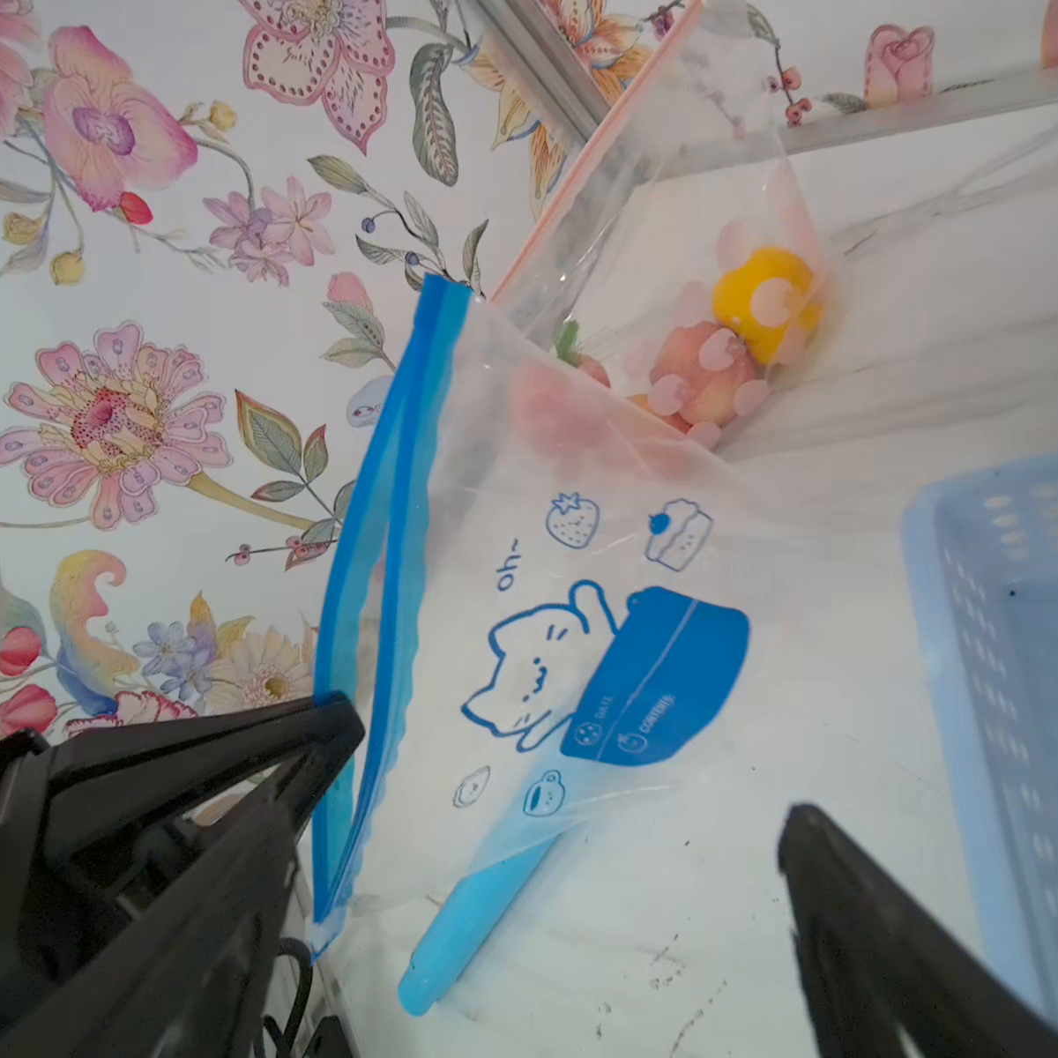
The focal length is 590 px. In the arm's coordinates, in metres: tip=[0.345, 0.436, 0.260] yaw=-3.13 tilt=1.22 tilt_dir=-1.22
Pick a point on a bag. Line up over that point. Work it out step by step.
Bag: pixel (717, 299)
Where the gripper would land: (930, 918)
Gap right in the image ~ 0.008 m (as if seen from straight overhead; perspective puts the point's pixel left of the landing spot)
Gap up in the image ~ 0.270 m
Image right, in the arm's axes = (cos(yaw), sin(yaw)) = (cos(-3.13), sin(-3.13)) = (-1.000, -0.012)
Image up, in the arm's axes = (-sin(yaw), cos(yaw)) = (0.012, -1.000)
Move = gap right * image right + gap up * image up = 0.008 * (-1.000, -0.012) + 0.270 * (0.012, -1.000) = (-0.005, -0.270) m
Target = tip + move = (0.345, 0.436) + (-0.005, -0.270) = (0.340, 0.166) m
Distance to move = sqrt((-0.005)**2 + (-0.270)**2) = 0.270 m
Lined up before moving (within 0.02 m)? 0.270 >= 0.02, so no
